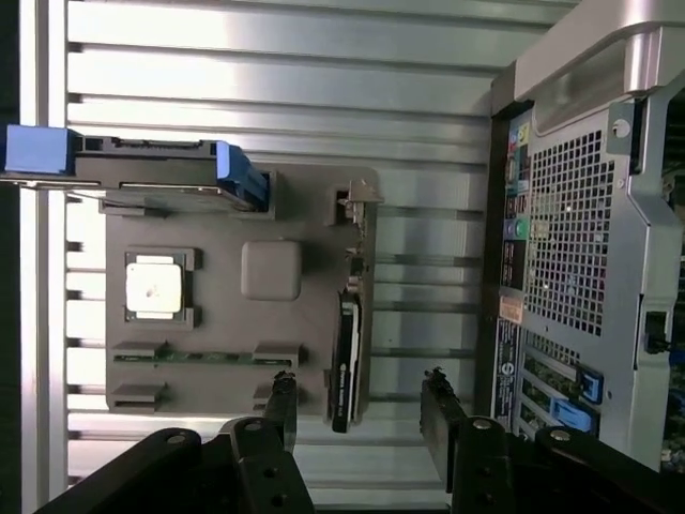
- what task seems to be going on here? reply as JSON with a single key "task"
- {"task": "assembling or disassembling a desktop computer"}
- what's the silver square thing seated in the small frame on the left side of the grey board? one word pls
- CPU
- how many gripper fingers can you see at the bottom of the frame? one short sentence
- There are two gripper fingers.
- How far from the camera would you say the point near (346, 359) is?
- Close to 276 mm.
